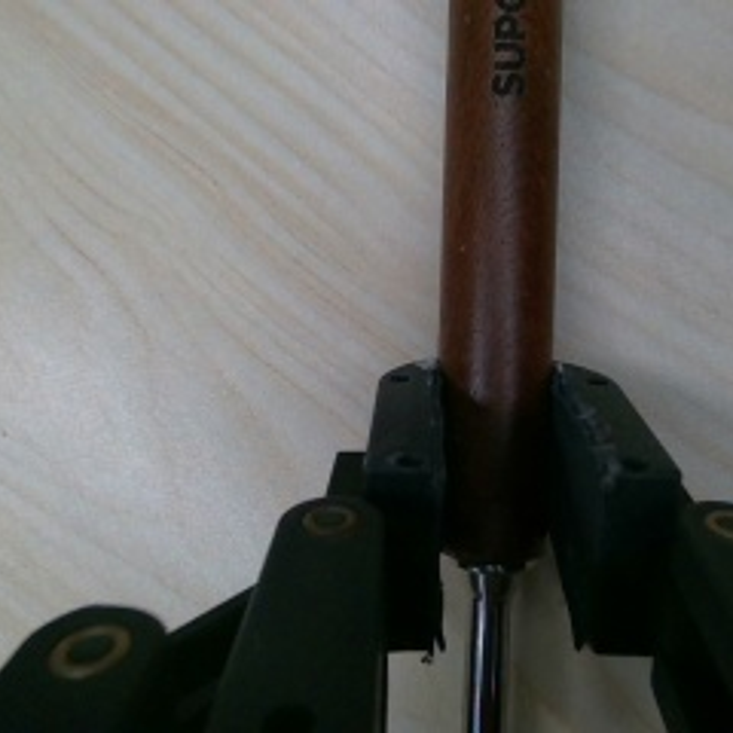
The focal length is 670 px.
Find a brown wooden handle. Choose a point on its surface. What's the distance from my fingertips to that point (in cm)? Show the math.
Where the fingertips would meet: at (478, 417), depth ≈ 11.2 cm
Brown wooden handle: at (477, 395), depth ≈ 8.5 cm
Ahead = object depth - fingertip depth = 8.5 - 11.2 = -2.7 cm
Right of the fingertips ≈ -0.2 cm
Down from the fingertips ≈ -0.5 cm
Distance = sqrt(ahead^2 + right^2 + down^2) = sqrt((-2.7)^2 + (-0.2)^2 + (-0.5)^2) = 2.8 cm
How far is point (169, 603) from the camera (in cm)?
11.8
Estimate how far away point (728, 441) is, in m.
0.110
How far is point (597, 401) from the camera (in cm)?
8.1
